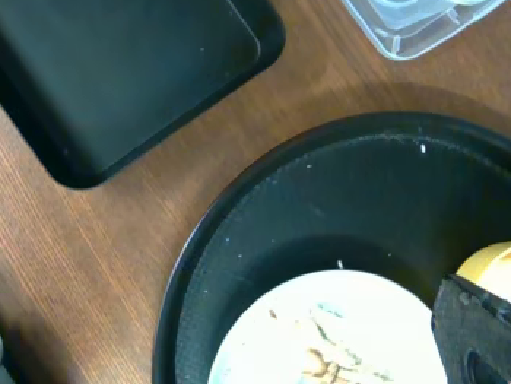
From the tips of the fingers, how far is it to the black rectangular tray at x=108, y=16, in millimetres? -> 300mm
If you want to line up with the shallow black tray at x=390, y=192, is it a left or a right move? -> right
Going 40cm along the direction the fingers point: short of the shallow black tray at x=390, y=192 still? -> no
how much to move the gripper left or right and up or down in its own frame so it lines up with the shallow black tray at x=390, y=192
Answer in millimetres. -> 140mm right, 126mm down
